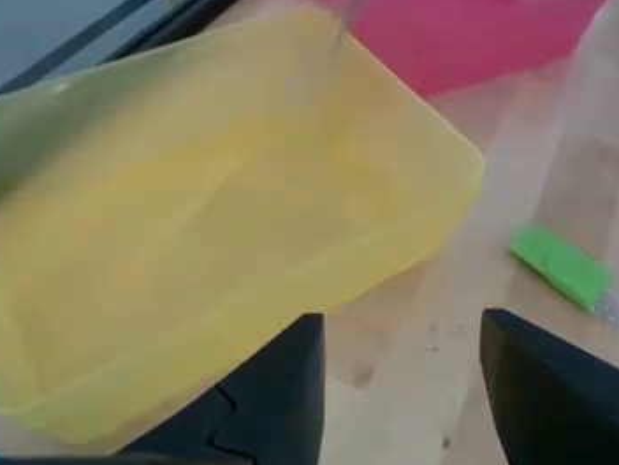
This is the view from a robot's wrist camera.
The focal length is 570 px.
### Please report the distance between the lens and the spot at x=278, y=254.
337 millimetres

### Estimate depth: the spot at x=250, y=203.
361 millimetres

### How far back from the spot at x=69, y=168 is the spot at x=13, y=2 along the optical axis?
1746 millimetres

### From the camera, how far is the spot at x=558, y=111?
421 millimetres

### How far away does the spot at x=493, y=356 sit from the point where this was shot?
96 millimetres

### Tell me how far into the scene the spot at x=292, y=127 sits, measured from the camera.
406 millimetres

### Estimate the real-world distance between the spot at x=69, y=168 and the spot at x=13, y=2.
2126 millimetres

